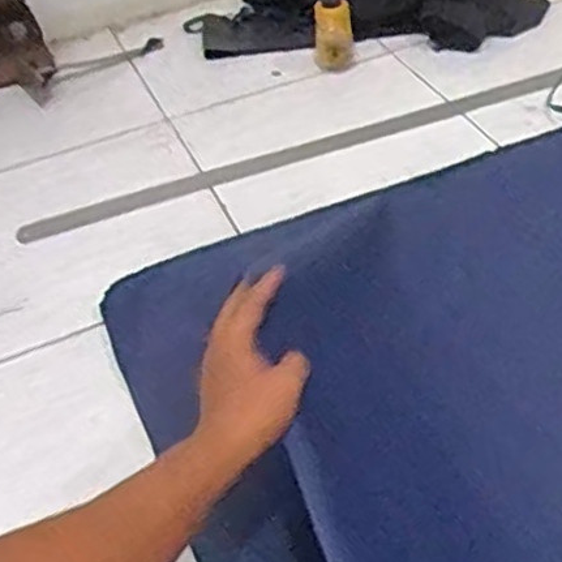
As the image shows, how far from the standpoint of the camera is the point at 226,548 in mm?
693

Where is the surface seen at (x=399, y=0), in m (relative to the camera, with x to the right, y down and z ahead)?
(0.210, -0.495, 1.448)

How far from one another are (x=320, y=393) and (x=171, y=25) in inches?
42.77

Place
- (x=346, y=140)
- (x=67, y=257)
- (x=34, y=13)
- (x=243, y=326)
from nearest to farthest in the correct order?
(x=243, y=326) → (x=67, y=257) → (x=346, y=140) → (x=34, y=13)

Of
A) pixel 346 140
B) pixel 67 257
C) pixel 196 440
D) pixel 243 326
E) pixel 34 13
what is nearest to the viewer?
pixel 196 440

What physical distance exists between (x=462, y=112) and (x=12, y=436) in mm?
776

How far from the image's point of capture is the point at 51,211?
3.768ft

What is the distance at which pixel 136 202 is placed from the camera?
113.1 centimetres

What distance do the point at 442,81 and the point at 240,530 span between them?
0.89 metres

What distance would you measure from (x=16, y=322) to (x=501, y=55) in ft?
2.85

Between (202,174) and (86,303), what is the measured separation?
0.931 ft

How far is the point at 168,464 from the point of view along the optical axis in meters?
0.52

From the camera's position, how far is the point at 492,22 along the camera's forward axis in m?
1.40

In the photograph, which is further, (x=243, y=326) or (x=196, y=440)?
(x=243, y=326)

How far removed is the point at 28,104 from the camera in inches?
52.41

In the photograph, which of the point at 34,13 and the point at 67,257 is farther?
the point at 34,13

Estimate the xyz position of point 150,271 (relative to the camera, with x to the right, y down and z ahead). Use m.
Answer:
(-0.153, -0.010, 0.979)

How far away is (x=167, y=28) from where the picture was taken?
152.7 centimetres

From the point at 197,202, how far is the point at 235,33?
467mm

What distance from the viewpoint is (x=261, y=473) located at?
2.324 ft

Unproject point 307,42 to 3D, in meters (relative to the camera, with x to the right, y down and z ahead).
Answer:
(0.047, -0.420, 1.452)

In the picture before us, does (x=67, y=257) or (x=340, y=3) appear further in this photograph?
(x=340, y=3)

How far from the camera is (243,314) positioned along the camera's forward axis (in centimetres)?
62.1
